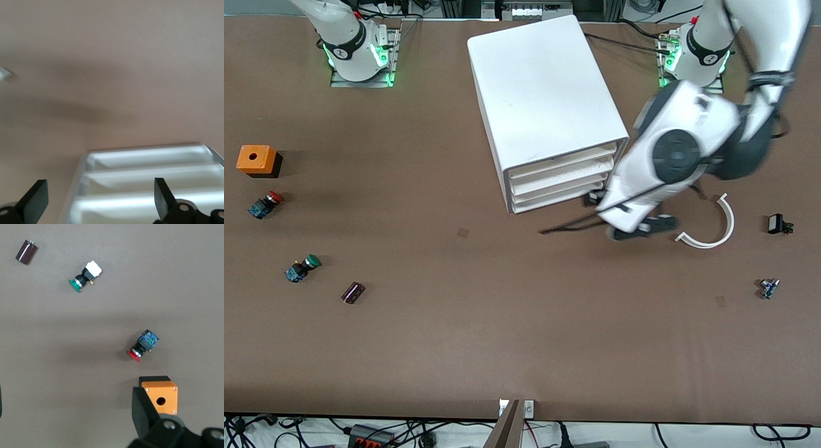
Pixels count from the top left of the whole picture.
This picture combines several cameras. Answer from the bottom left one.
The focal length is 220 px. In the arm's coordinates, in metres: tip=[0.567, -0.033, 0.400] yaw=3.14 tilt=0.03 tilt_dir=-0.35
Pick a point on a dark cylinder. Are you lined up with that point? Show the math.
Dark cylinder: at (27, 251)
Spot straight below the gripper: (82, 317)
Gap right in the image ≈ -0.125 m
Gap up in the image ≈ 0.159 m
Image right, in the arm's axes = (cos(yaw), sin(yaw)) = (cos(3.14), sin(3.14)) = (-1.000, 0.002)
Image up, in the arm's axes = (-sin(yaw), cos(yaw)) = (-0.002, -1.000)
Move = gap right × image right + gap up × image up = -0.125 × (-1.000, 0.002) + 0.159 × (-0.002, -1.000) = (0.125, -0.159) m
Target = tip + move = (0.567, -0.033) + (0.125, -0.159) = (0.692, -0.192) m
Length of the move = √(0.125² + (-0.159)²) = 0.202 m
Lined up (within 0.02 m)? 0.202 ≥ 0.02, so no
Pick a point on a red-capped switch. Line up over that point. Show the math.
Red-capped switch: at (142, 344)
Spot straight below the gripper: (82, 317)
Gap right in the image ≈ 0.147 m
Gap up in the image ≈ -0.067 m
Image right, in the arm's axes = (cos(yaw), sin(yaw)) = (cos(3.14), sin(3.14)) = (-1.000, 0.002)
Image up, in the arm's axes = (-sin(yaw), cos(yaw)) = (-0.002, -1.000)
Move = gap right × image right + gap up × image up = 0.147 × (-1.000, 0.002) + (-0.067) × (-0.002, -1.000) = (-0.147, 0.067) m
Target = tip + move = (0.567, -0.033) + (-0.147, 0.067) = (0.420, 0.034) m
Length of the move = √((-0.147)² + 0.067²) = 0.162 m
Already lined up (within 0.02 m)? 0.162 ≥ 0.02, so no
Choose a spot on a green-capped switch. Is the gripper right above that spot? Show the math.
Green-capped switch: at (85, 276)
Spot straight below the gripper: (82, 317)
Gap right in the image ≈ 0.010 m
Gap up in the image ≈ 0.099 m
Image right, in the arm's axes = (cos(yaw), sin(yaw)) = (cos(3.14), sin(3.14)) = (-1.000, 0.002)
Image up, in the arm's axes = (-sin(yaw), cos(yaw)) = (-0.002, -1.000)
Move = gap right × image right + gap up × image up = 0.010 × (-1.000, 0.002) + 0.099 × (-0.002, -1.000) = (-0.010, -0.099) m
Target = tip + move = (0.567, -0.033) + (-0.010, -0.099) = (0.557, -0.132) m
Length of the move = √((-0.010)² + (-0.099)²) = 0.100 m
Lined up (within 0.02 m)? 0.100 ≥ 0.02, so no
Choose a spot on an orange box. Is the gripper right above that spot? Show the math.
Orange box: at (160, 396)
Spot straight below the gripper: (82, 317)
Gap right in the image ≈ 0.182 m
Gap up in the image ≈ -0.184 m
Image right, in the arm's axes = (cos(yaw), sin(yaw)) = (cos(3.14), sin(3.14)) = (-1.000, 0.002)
Image up, in the arm's axes = (-sin(yaw), cos(yaw)) = (-0.002, -1.000)
Move = gap right × image right + gap up × image up = 0.182 × (-1.000, 0.002) + (-0.184) × (-0.002, -1.000) = (-0.182, 0.184) m
Target = tip + move = (0.567, -0.033) + (-0.182, 0.184) = (0.385, 0.151) m
Length of the move = √((-0.182)² + 0.184²) = 0.259 m
Lined up (within 0.02 m)? 0.259 ≥ 0.02, so no
